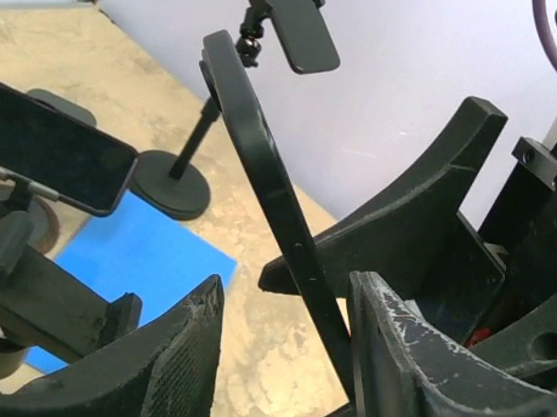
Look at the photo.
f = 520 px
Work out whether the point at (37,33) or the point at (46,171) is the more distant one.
The point at (37,33).
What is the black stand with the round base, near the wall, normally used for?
Holding up a phone or similar device
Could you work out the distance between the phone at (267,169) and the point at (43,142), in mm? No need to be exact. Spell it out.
Four hundred nineteen millimetres.
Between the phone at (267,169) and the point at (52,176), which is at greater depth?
The point at (52,176).
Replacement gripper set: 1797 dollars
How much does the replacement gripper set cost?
1797 dollars
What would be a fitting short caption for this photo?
Black robot grippers above a tan tabletop
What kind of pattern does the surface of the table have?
It has a mottled, blotchy pattern in tan and cream tones.
